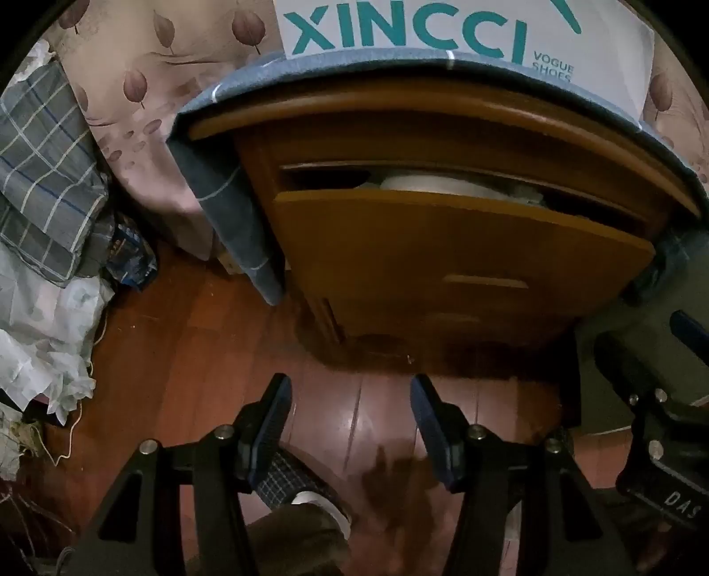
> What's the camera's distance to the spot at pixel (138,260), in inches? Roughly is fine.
26 inches.
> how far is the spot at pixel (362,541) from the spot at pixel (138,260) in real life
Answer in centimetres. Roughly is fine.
96 centimetres.
